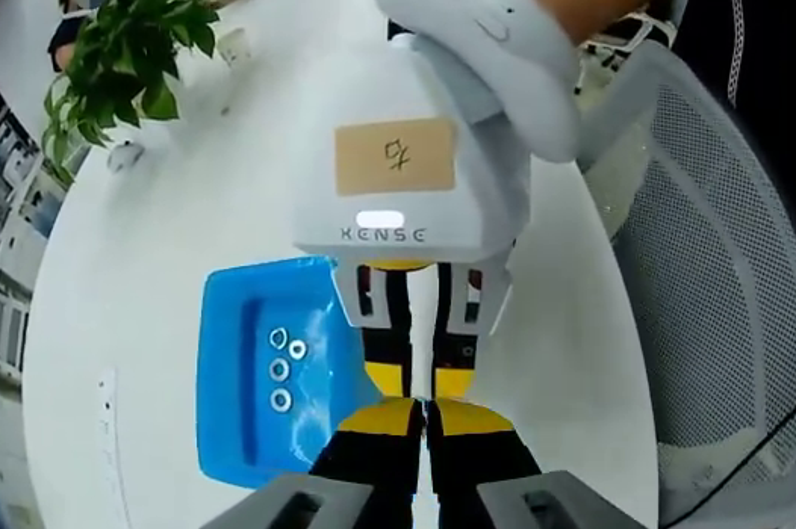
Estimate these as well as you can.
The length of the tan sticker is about 0.025 metres.
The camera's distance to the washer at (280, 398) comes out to 0.223 metres.
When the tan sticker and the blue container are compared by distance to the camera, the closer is the tan sticker.
